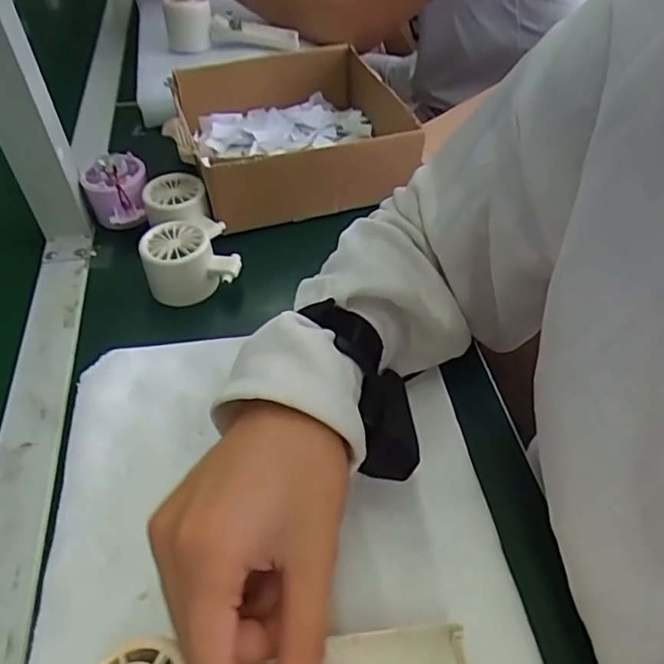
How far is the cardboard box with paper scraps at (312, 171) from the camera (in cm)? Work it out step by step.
Edges: (196, 166), (421, 125)
True size ≈ 23.4 cm
Size in pixels = √((421 − 196)² + (166 − 125)²) = 229 px
Focal length ≈ 580 px
Distance = focal length × true size ÷ size in pixels = 580 × 23.4 ÷ 229 = 59.3 cm
